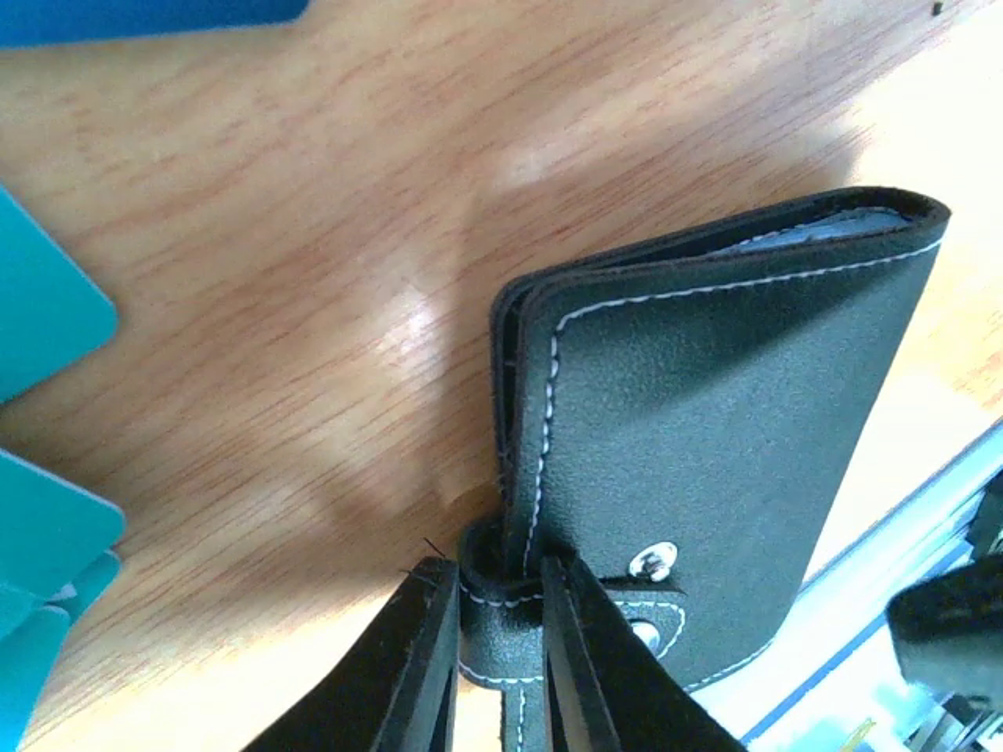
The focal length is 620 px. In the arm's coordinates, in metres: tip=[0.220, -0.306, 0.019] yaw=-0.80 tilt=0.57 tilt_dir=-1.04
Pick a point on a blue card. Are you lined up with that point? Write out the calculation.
Blue card: pixel (57, 317)
Going straight down, the gripper lands at: (500, 588)
Gap right in the picture ≈ -0.040 m
Gap up in the picture ≈ 0.055 m
Picture right, in the arm's axes = (cos(yaw), sin(yaw)) = (cos(-0.80), sin(-0.80)) = (0.697, -0.717)
Picture up, in the arm's axes = (-sin(yaw), cos(yaw)) = (0.717, 0.697)
Move = gap right × picture right + gap up × picture up = -0.040 × (0.697, -0.717) + 0.055 × (0.717, 0.697) = (0.012, 0.067) m
Target = tip + move = (0.220, -0.306) + (0.012, 0.067) = (0.232, -0.239) m
Length of the move = √(0.012² + 0.067²) = 0.068 m
Lined up (within 0.02 m)? 0.068 ≥ 0.02, so no
